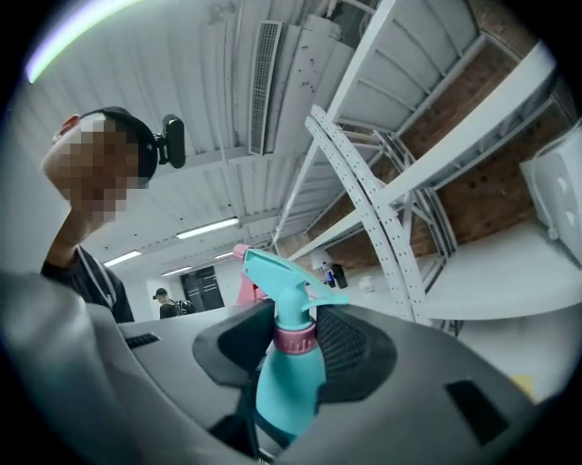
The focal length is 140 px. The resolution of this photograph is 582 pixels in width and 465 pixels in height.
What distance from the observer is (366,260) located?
137.6 centimetres

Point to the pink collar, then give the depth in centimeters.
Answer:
(296, 339), 7.8 centimeters

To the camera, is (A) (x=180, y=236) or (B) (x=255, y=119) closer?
(B) (x=255, y=119)

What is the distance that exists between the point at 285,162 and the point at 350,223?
1962 millimetres

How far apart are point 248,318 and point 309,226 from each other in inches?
89.53

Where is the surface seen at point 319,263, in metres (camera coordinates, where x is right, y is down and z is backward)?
(0.246, 0.291, -1.297)

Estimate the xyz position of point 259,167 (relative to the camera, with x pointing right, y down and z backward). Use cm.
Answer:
(-54.7, -105.4, -202.5)

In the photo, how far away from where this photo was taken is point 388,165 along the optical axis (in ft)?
2.854

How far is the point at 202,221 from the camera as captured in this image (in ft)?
9.085

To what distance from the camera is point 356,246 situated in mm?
1471

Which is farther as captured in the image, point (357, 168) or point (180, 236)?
point (180, 236)

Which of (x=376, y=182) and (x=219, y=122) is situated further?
(x=219, y=122)

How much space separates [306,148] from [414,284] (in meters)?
1.729

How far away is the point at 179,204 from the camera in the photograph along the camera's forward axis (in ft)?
6.487

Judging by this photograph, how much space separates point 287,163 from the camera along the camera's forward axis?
7.075 feet

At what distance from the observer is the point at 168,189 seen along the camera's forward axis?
1.576 metres

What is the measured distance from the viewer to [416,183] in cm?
28.7

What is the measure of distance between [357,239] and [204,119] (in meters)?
2.070

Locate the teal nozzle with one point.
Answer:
[277,278]
